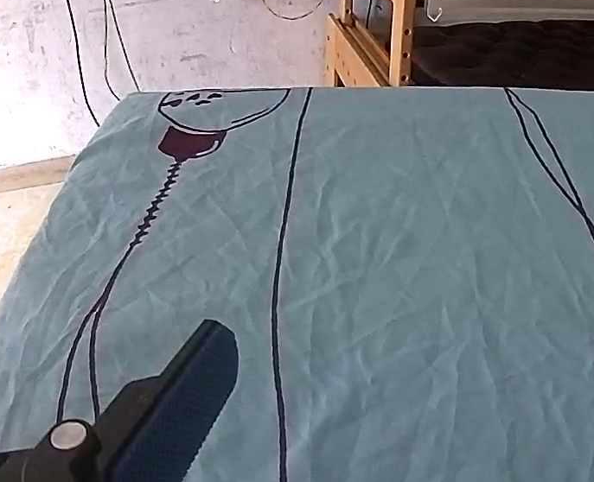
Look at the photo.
Q: Point to the tablecloth.
A: (450, 244)
Q: Estimate depth: the spot at (438, 19).
A: 91.3cm
